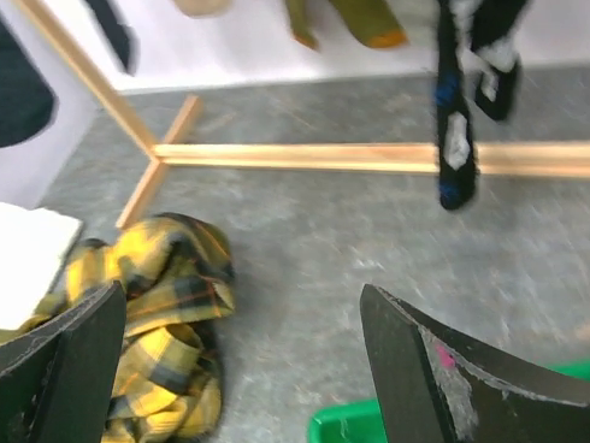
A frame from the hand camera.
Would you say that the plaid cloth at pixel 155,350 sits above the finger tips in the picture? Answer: no
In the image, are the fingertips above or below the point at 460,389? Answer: above
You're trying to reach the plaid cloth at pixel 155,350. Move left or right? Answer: left
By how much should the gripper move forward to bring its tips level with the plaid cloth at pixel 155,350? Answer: 0.131m
